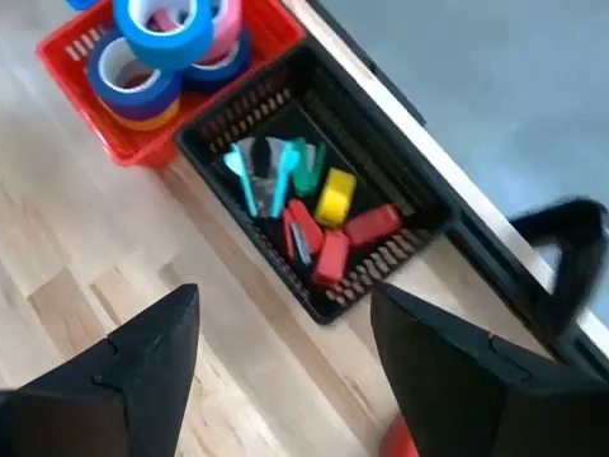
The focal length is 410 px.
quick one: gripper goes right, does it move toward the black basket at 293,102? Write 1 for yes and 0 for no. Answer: 1
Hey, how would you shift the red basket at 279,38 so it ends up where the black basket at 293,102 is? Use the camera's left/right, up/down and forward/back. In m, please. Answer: right 0.012 m, then down 0.039 m, then forward 0.022 m
